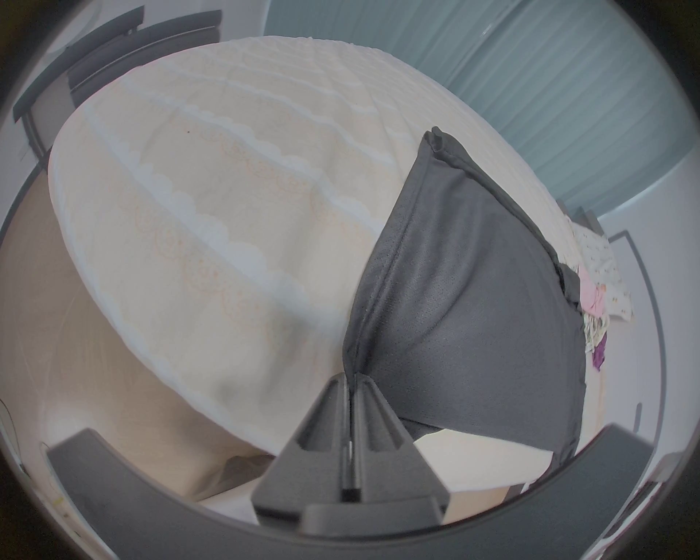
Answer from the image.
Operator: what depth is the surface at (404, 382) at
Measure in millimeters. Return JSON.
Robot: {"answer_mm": 99}
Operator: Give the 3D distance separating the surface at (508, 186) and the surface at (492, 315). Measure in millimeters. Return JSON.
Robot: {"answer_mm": 359}
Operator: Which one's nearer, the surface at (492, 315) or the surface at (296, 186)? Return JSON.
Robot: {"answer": "surface at (296, 186)"}
